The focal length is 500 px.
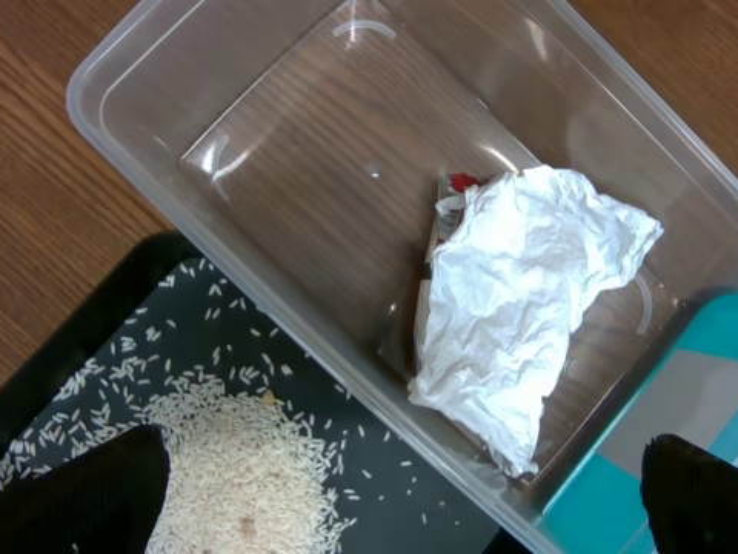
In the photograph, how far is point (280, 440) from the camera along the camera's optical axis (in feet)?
0.951

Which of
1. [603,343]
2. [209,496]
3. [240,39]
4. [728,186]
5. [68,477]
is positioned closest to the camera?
[68,477]

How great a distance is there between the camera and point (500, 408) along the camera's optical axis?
23.8 centimetres

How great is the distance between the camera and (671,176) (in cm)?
24.2

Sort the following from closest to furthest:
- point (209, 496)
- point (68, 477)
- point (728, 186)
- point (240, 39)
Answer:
1. point (68, 477)
2. point (728, 186)
3. point (240, 39)
4. point (209, 496)

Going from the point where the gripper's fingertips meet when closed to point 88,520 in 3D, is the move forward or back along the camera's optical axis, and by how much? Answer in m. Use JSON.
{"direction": "back", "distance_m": 0.019}

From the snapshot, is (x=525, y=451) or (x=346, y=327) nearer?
(x=525, y=451)

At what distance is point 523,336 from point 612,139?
11.5 centimetres

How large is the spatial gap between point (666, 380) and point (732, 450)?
6.7 centimetres

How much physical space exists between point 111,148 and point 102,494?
16.0 centimetres

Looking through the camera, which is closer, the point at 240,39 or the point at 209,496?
the point at 240,39

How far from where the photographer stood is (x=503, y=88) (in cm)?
29.2

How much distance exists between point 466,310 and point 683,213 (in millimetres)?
131

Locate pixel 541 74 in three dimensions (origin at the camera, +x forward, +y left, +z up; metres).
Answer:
(0.257, -0.092, 0.107)

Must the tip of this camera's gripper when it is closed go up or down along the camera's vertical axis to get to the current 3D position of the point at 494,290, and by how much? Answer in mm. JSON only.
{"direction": "up", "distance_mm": 27}

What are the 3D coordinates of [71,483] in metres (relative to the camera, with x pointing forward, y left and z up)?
(0.073, 0.041, -0.029)

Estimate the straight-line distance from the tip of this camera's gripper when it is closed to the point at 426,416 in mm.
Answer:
147

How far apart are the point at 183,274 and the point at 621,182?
0.257 meters

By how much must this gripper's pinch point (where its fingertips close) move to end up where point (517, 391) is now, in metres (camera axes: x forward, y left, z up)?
(0.144, -0.066, -0.022)

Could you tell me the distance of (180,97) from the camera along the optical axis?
256 mm

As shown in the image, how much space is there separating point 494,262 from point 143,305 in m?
0.197

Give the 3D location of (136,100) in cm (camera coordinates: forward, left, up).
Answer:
(22.8, 10.2, 7.8)

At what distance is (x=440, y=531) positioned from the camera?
29.5 centimetres

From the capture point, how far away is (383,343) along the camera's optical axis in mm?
302

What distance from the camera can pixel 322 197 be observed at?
30.4 cm

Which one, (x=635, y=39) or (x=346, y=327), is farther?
(x=635, y=39)

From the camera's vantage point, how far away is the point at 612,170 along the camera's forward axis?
0.274m
